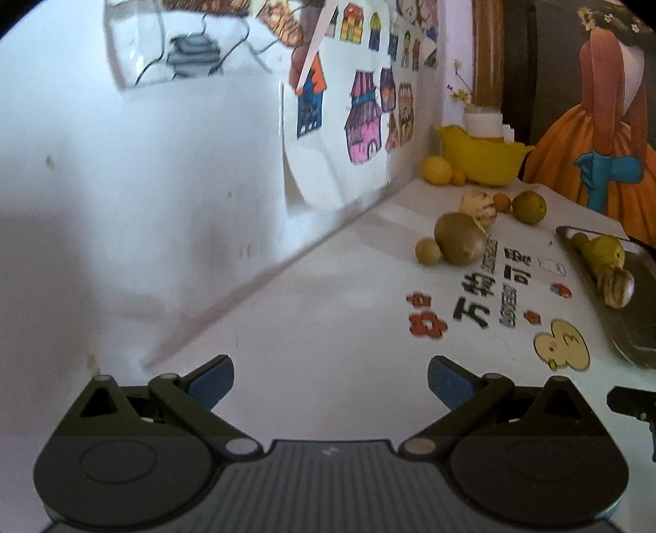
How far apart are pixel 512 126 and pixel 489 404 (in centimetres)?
95.8

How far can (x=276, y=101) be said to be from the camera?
205mm

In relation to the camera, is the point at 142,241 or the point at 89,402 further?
the point at 142,241

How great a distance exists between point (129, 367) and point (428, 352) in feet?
0.681

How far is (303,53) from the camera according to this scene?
202 mm

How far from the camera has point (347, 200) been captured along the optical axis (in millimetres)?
308

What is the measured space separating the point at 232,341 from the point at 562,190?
3.267 ft

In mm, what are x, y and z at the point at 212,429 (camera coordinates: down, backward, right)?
(36, -64, -29)

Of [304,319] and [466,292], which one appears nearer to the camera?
[304,319]

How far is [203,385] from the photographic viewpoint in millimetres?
103

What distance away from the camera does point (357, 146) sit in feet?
1.044

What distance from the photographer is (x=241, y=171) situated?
20.6 centimetres

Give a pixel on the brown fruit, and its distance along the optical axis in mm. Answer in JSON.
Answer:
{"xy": [459, 238], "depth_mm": 270}

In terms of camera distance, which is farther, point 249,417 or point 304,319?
point 304,319

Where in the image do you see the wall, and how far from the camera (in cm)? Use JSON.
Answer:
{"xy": [143, 184], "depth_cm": 14.4}

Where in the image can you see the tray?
[632, 324]

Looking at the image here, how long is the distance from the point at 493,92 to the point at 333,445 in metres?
0.772

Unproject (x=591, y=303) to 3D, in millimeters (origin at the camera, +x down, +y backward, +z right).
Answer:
(21, -243, 287)

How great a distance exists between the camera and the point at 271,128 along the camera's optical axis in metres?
0.213

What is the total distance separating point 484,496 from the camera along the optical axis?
0.040 metres
